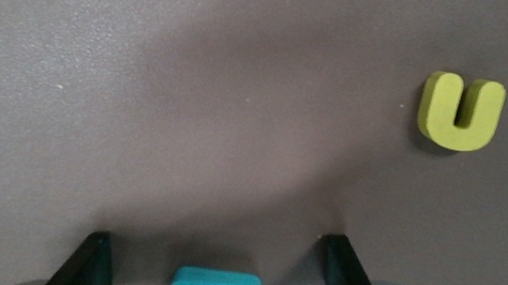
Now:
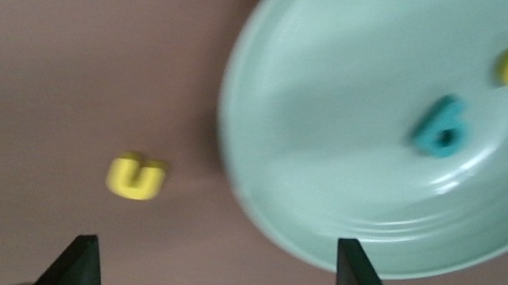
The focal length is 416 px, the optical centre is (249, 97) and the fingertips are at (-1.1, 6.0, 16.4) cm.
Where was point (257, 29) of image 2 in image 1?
out of view
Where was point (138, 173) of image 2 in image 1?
[466, 99]
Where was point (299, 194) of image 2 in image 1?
out of view
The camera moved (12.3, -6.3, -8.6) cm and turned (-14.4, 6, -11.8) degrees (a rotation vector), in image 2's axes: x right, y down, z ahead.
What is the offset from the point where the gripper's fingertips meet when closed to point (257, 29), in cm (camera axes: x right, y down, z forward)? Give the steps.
Same point in image 1: out of view, so can't triangulate
Estimated depth ≈ 17.4 cm
Right of the camera = (x - centre x) · depth / focal length = (257 - 249) · 17.4 / 416 = 0.3 cm
Down from the camera = (y - centre y) · depth / focal length = (29 - 97) · 17.4 / 416 = -2.8 cm
From the fingertips = (right, down, depth) - fingertips = (0.3, -2.8, 17.4) - (-1.1, 6.0, 16.4) = (1.4, -8.8, 1.0) cm
Is that point where the fingertips would close? no
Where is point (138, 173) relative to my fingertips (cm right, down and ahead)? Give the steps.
Same point in image 1: (466, 99)
Lens distortion: small
With the camera's turn undone = (466, 99) rotated by (14.4, -6, 11.8) degrees = (422, 35)
Shift in x = 422 - 138 = 284 px
Pixels from centre = 422 - 249 = 173 px
Depth = (focal length · move right - pixels from centre · move ahead) / shift = (416 · 12.3 - 173 · (-8.6)) / 284 = (5116.8 - (-1487.8)) / 284 = 6604.6 / 284 = 23.3 cm
Right of the camera = (x - centre x) · depth / focal length = (138 - 249) · 23.3 / 416 = -6.2 cm
Down from the camera = (y - centre y) · depth / focal length = (173 - 97) · 23.3 / 416 = 4.3 cm
From the fingertips = (right, down, depth) - fingertips = (-6.2, 4.3, 23.3) - (-1.1, 6.0, 16.4) = (-5.1, -1.7, 6.9) cm
Is that point where the fingertips would close? no
